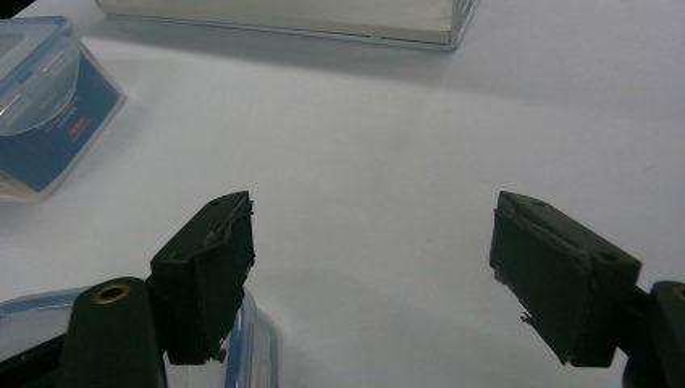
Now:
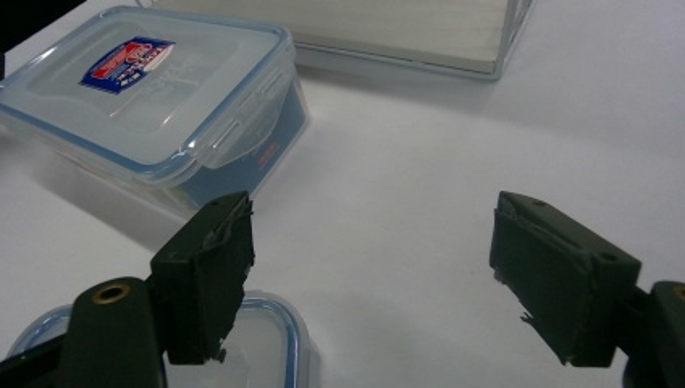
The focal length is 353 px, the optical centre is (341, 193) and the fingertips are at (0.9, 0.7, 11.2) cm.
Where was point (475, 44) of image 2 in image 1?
[429, 15]
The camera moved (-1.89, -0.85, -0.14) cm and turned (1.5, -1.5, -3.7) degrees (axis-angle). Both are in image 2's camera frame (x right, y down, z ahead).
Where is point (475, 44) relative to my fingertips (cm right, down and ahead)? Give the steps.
Match in image 1: (429, 15)
Lens distortion: small
Corrected for the turn = (429, 15) rotated by (-1.5, 1.5, 3.7) degrees = (449, 31)
Disparity in x = 449 - 475 = -26 px
Pixels from centre = 449 - 341 = 108 px
Depth = (focal length * move right - pixels from centre * move ahead) / disparity = (353 * (-1.89) - 108 * (-0.14)) / (-26) = (-667.17 - (-15.12)) / (-26) = -652.05 / (-26) = 25.1 cm
Right of the camera = (x - centre x) * depth / focal length = (475 - 341) * 25.1 / 353 = 9.5 cm
Down from the camera = (y - centre y) * depth / focal length = (44 - 193) * 25.1 / 353 = -10.6 cm
From the fingertips = (right, down, depth) - fingertips = (9.5, -10.6, 25.1) - (0.9, 0.7, 11.2) = (8.6, -11.3, 13.9) cm
Between the fingers? no
